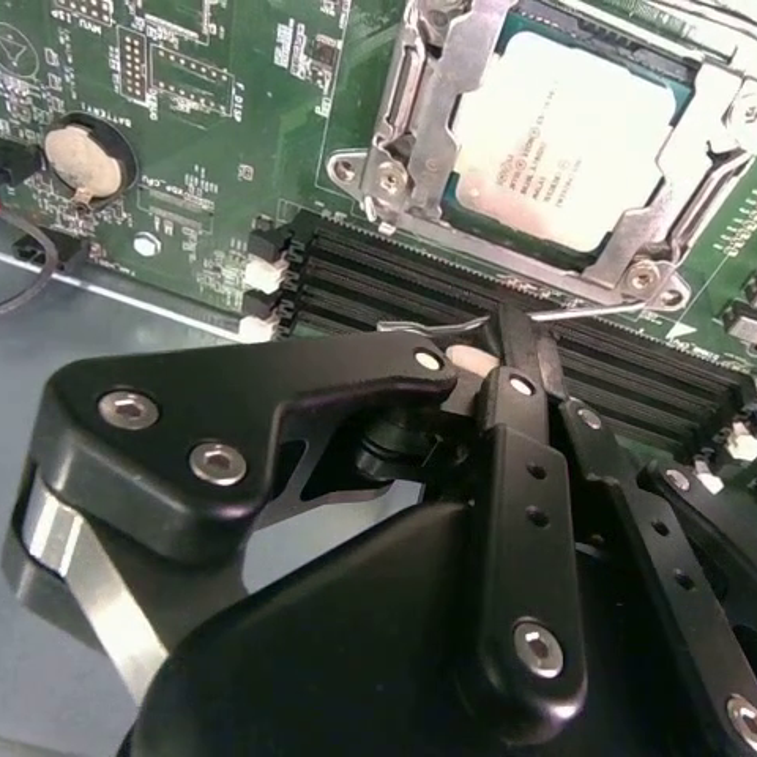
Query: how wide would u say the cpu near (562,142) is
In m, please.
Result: 0.048 metres
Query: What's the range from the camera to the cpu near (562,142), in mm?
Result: 142 millimetres
